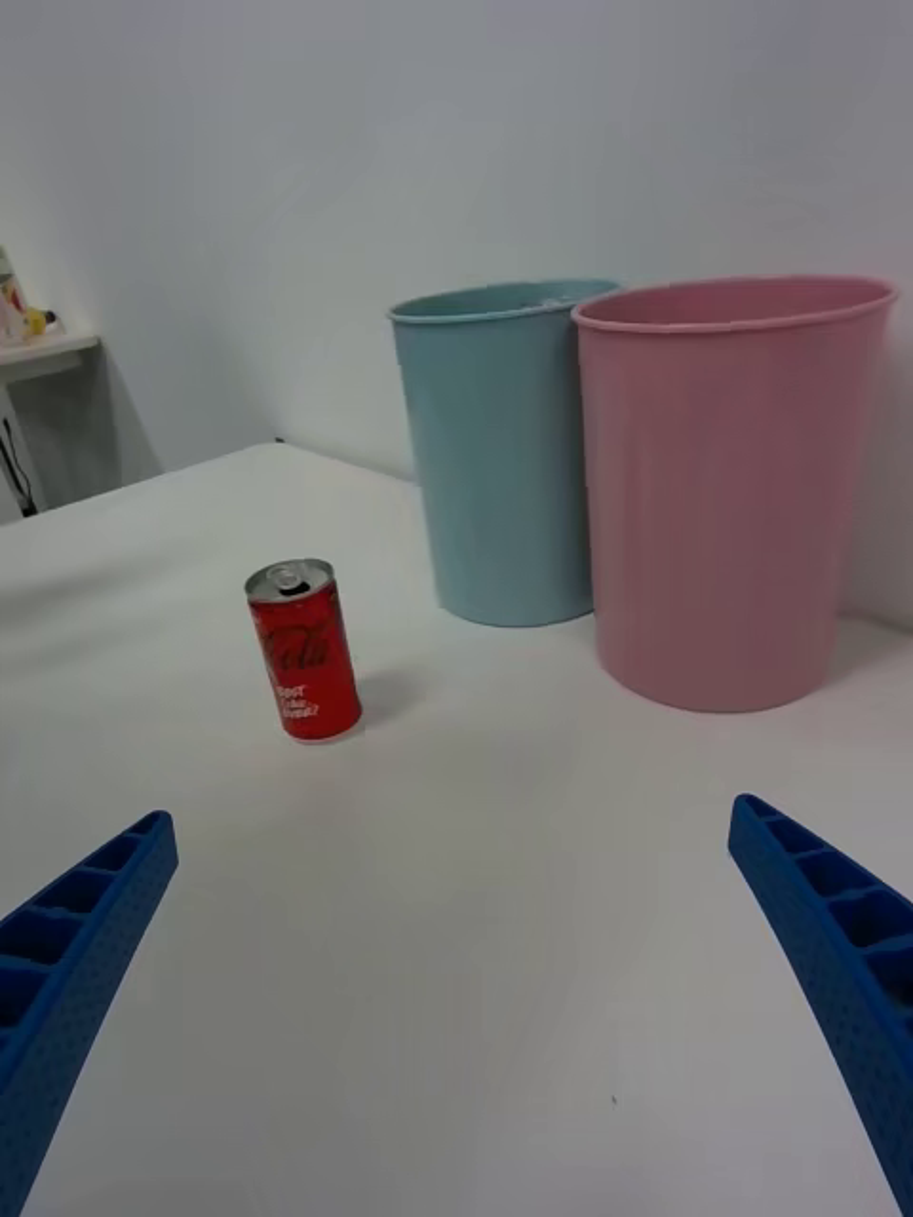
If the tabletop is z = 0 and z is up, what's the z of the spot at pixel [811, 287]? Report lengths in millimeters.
~218 millimeters

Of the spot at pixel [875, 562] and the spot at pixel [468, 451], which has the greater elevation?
The spot at pixel [468, 451]

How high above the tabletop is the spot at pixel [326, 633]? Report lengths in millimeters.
~76 millimeters

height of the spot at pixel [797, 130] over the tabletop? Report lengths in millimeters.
~298 millimeters

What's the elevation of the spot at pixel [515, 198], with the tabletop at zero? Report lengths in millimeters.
~280 millimeters

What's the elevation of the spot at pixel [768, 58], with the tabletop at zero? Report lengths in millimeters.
~336 millimeters

